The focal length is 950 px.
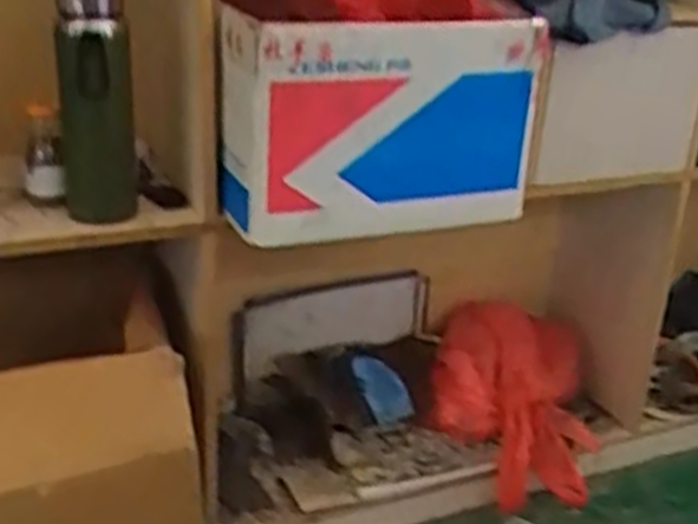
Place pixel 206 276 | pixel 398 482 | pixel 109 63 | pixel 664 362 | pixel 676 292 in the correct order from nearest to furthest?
pixel 109 63, pixel 206 276, pixel 398 482, pixel 664 362, pixel 676 292

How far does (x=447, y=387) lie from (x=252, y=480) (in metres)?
0.36

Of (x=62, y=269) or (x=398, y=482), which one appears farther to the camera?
(x=398, y=482)

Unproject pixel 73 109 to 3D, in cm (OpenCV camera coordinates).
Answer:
(-31.4, -17.4, 110.4)

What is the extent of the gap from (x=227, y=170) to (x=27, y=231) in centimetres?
25.2

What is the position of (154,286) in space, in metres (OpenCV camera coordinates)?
(-0.265, 0.034, 1.307)

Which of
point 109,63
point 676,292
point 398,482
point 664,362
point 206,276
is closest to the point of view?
point 109,63

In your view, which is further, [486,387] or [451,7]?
[486,387]

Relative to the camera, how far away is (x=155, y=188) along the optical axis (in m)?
1.30

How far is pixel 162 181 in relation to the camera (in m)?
1.32

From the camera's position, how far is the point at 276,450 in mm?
1634

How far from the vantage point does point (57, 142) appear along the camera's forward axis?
3.764 feet

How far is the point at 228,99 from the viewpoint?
3.613 ft

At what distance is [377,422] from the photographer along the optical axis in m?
1.63

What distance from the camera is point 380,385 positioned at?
1666 millimetres

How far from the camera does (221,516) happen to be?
146.8 centimetres

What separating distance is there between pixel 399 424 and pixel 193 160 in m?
0.67

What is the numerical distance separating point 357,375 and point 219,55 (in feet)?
2.44

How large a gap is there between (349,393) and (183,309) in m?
0.45

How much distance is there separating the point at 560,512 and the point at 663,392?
334mm

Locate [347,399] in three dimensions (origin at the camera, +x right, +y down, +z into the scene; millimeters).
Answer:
(-2, 234, 1621)

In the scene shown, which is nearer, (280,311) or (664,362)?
(280,311)

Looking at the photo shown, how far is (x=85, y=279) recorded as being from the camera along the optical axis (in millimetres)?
1287
